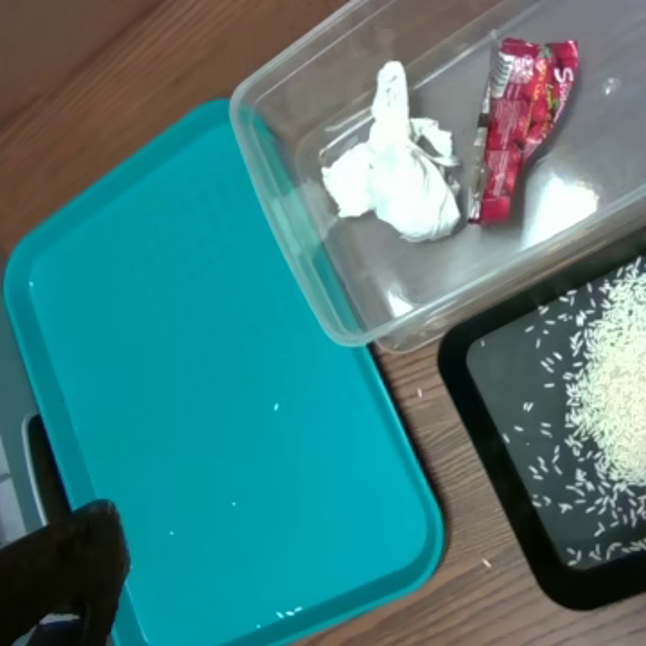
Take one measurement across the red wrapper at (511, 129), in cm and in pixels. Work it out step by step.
True span ~ 4.4 cm
Edges: (480, 122), (547, 137)
Span in the image = sqrt((547 - 480)**2 + (137 - 122)**2) = 69 px
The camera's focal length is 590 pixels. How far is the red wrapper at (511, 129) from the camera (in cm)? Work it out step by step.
Depth = focal length * true span / span in the image = 590 * 4.4 / 69 = 37.6 cm
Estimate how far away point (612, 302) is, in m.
0.38
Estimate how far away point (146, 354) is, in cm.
49.8
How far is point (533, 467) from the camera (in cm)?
38.7
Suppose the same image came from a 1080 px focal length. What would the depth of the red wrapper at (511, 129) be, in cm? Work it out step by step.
Depth = focal length * true span / span in the image = 1080 * 4.4 / 69 = 68.9 cm
